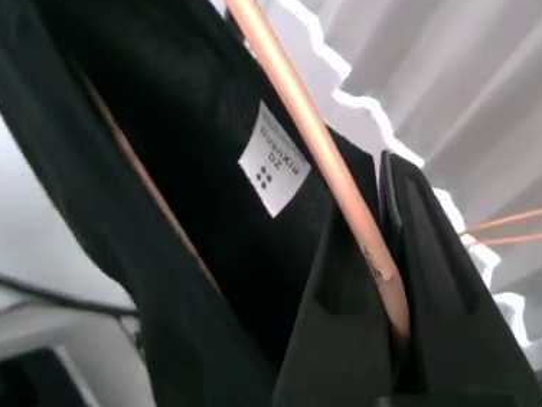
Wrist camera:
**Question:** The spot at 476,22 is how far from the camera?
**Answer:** approximately 112.6 cm

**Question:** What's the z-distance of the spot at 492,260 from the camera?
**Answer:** approximately 138.8 cm

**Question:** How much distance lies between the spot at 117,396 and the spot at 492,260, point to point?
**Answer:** approximately 110.5 cm

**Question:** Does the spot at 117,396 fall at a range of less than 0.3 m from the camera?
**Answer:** no

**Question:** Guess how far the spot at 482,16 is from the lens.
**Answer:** approximately 110.4 cm

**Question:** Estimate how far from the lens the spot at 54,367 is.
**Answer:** approximately 81.0 cm

